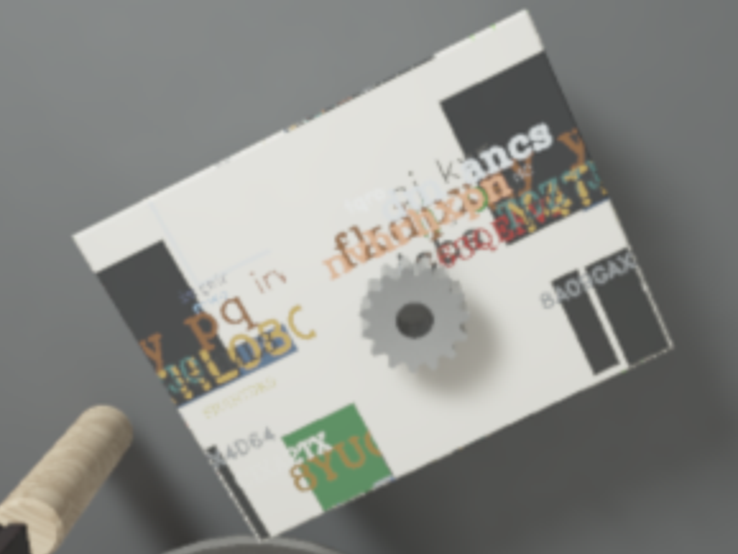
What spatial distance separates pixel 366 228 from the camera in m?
0.24

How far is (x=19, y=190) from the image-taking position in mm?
321

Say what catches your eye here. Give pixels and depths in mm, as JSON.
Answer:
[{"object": "gear", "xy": [422, 333], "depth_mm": 237}, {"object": "cylinder", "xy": [67, 478], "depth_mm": 284}, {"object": "box", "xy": [325, 223], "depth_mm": 242}]

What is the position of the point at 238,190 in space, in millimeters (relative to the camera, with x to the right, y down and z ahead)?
(-37, -25, 240)

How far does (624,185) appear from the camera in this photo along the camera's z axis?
1.036 feet

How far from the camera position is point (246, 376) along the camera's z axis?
0.25 metres

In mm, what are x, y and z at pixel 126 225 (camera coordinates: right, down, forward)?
(-69, -15, 243)

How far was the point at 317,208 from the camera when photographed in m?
0.24

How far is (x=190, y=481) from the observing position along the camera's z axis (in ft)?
1.14

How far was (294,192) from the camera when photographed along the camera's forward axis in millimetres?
240

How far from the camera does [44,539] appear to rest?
0.27 metres
